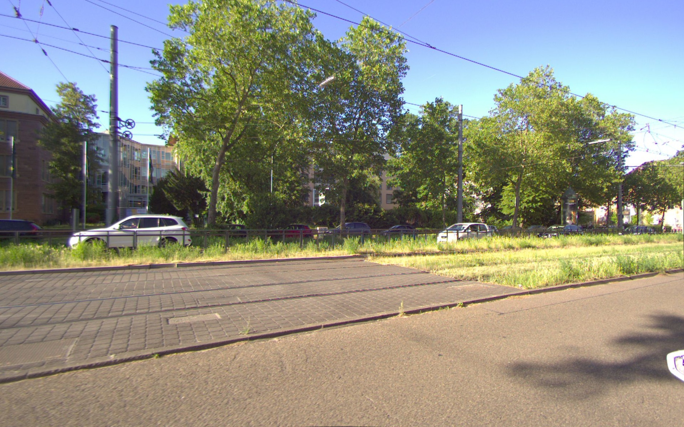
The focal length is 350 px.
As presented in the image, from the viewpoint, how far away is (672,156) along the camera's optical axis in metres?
54.1

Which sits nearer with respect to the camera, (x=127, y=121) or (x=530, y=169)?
(x=127, y=121)

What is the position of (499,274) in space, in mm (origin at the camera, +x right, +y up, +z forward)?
(3570, -1299, 8099)

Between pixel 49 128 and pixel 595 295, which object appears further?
pixel 49 128

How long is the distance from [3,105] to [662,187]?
88.3 m

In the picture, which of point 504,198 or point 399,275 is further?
point 504,198

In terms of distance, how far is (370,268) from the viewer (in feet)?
31.3

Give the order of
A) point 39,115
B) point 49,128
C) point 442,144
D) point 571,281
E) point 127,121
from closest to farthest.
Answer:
point 571,281 < point 127,121 < point 442,144 < point 49,128 < point 39,115

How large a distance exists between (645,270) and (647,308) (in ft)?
17.1

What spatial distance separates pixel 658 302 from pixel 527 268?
3167 millimetres

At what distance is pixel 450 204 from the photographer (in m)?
58.7

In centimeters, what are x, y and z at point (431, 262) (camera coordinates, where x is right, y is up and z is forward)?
(264, -135, 1060)

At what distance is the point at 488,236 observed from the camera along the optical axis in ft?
60.3

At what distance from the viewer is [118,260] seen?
381 inches

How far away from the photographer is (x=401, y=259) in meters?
11.0

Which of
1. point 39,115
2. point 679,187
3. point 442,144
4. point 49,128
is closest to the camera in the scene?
point 442,144

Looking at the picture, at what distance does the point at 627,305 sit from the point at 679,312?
0.68 meters

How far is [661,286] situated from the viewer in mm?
7908

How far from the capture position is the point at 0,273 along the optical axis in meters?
8.01

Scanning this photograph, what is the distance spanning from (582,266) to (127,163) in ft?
249

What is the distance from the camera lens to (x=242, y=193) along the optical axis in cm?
3983

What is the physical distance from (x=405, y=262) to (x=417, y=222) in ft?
133

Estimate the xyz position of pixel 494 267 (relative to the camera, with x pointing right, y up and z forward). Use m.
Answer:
(4.13, -1.35, 9.66)
